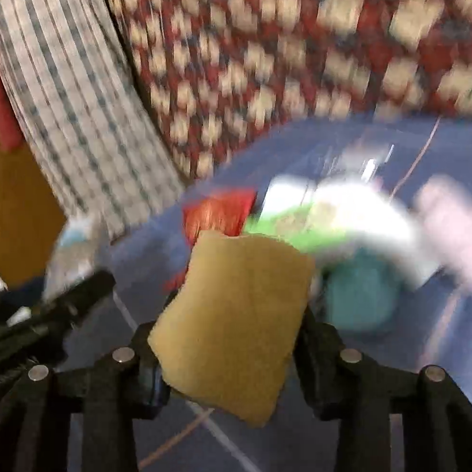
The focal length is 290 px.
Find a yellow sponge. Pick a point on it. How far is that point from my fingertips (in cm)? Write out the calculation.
Where the fingertips would meet: pixel (237, 304), depth ≈ 12.9 cm
Yellow sponge: pixel (221, 343), depth ≈ 7.4 cm
Forward = object depth - fingertip depth = 7.4 - 12.9 = -5.5 cm
Right of the fingertips ≈ -0.5 cm
Down from the fingertips ≈ -0.4 cm
Straight-line distance = √(forward² + right² + down²) = √((-5.5)² + (-0.5)² + (-0.4)²) = 5.5 cm
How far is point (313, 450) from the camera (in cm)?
11.8
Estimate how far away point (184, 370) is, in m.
0.071
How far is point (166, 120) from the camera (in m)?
0.816
